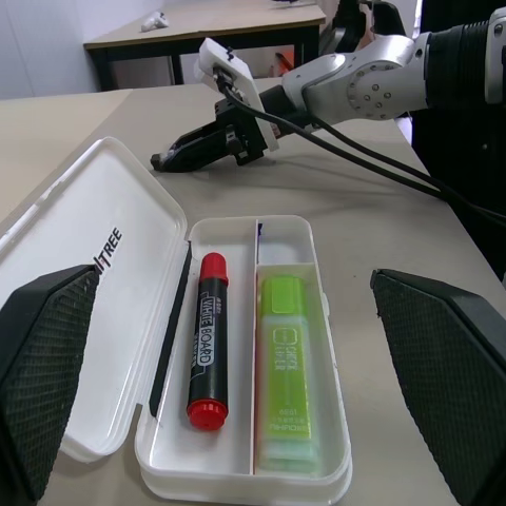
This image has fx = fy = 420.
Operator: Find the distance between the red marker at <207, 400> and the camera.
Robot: 0.180m
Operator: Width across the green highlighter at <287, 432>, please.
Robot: 0.024m
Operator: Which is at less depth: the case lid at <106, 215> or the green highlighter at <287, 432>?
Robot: the green highlighter
